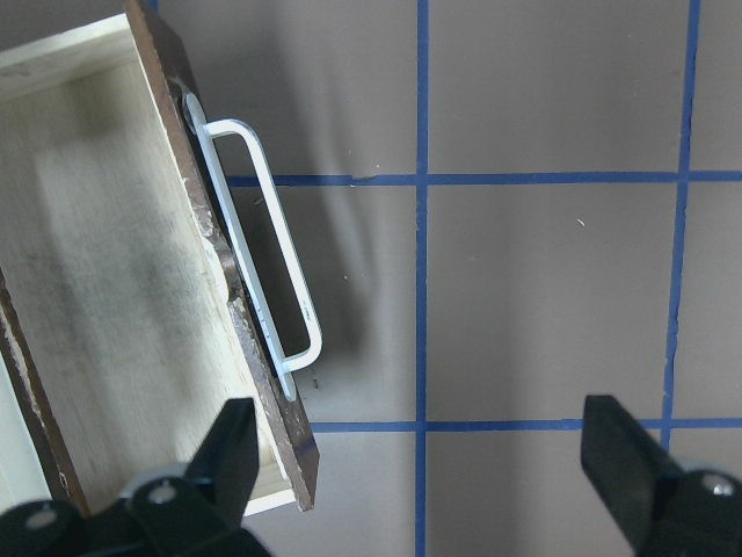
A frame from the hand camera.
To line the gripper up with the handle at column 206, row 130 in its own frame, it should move 12.3 cm left and 9.0 cm up.
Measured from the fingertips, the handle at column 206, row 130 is 24.7 cm away.
